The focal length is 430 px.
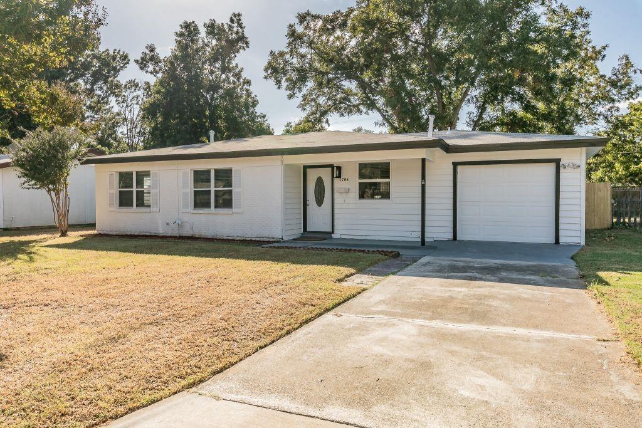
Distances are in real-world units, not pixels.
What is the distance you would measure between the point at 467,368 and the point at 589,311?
2369mm

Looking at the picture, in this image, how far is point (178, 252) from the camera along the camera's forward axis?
32.1ft

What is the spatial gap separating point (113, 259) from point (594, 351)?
832 centimetres

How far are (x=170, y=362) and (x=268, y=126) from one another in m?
42.0

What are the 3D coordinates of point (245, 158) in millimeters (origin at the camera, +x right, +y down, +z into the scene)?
(-2123, -1550, 12203)

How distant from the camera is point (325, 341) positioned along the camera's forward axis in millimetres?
3975

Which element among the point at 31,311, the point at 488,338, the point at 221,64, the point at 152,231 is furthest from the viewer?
the point at 221,64

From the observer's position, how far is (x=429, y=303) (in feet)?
17.0

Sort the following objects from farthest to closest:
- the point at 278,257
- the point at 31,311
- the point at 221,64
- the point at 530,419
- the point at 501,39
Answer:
the point at 221,64 > the point at 501,39 > the point at 278,257 > the point at 31,311 > the point at 530,419

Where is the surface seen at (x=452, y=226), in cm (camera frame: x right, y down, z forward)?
(344, 33, 1138)

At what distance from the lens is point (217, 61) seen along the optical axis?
104 feet

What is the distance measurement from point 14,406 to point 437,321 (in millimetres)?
3606

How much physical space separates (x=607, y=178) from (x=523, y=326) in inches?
988

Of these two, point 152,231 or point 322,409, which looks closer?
point 322,409

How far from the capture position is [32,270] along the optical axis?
297 inches

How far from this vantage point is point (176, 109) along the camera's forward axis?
29.9 meters

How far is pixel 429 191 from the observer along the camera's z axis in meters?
11.6

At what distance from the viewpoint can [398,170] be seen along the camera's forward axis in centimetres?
1168

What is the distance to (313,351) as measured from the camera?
3715 mm

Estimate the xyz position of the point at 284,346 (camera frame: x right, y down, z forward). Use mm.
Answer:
(-321, 1183, 3867)

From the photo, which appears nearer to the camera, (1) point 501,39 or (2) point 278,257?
(2) point 278,257

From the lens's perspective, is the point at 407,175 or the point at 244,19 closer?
the point at 407,175

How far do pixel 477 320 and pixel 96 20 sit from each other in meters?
22.8
